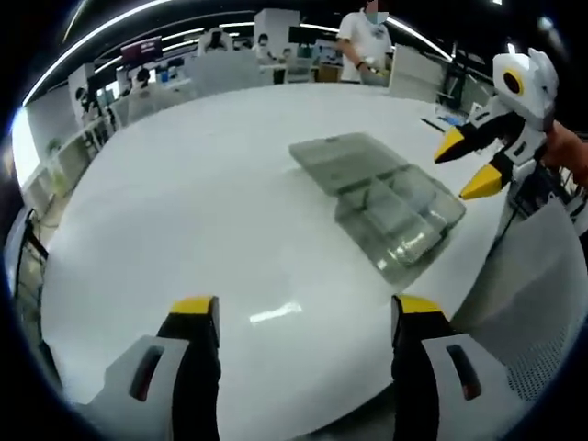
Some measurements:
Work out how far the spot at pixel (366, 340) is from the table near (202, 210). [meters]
0.258
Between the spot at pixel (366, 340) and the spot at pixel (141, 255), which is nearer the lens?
spot at pixel (366, 340)
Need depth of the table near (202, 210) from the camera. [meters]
0.252
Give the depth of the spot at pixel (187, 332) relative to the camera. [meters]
0.062
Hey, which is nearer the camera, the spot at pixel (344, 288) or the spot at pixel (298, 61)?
spot at pixel (344, 288)
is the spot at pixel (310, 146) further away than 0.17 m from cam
Yes
